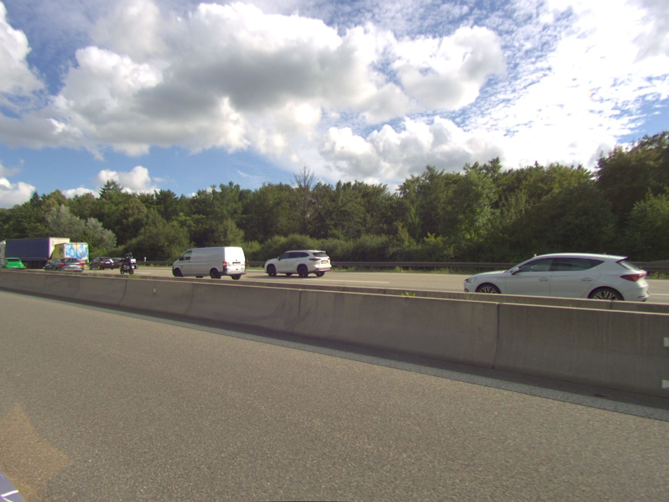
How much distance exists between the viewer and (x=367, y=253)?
1609 inches

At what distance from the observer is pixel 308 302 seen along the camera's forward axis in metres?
7.52

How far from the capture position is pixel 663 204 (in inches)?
1072

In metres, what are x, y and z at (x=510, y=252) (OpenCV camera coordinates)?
(13.08, 0.11, 32.09)

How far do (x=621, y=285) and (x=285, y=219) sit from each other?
6727 centimetres

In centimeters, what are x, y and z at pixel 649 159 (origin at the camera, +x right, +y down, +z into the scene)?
(2167, -615, 3031)

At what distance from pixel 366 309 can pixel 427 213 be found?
58.7 metres

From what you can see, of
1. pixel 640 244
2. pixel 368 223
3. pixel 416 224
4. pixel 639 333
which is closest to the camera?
pixel 639 333

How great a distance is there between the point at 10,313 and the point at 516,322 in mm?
12592

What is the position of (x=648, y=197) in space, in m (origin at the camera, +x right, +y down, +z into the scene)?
(22.77, -3.82, 31.95)

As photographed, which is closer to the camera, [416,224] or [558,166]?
[416,224]

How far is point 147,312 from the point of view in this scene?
10672 millimetres

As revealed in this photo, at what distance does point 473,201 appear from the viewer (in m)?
35.2

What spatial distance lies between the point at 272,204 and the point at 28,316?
63.6 m

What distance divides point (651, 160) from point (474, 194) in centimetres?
1195

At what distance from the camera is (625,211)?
34.5 m

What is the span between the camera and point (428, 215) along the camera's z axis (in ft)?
209

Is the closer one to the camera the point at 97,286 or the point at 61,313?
the point at 61,313

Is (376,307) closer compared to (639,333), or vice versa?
(639,333)

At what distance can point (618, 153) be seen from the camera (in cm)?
3234

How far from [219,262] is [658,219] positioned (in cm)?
2711

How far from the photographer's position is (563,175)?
65004 mm

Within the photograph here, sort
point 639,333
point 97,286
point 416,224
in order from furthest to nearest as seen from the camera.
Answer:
point 416,224 → point 97,286 → point 639,333
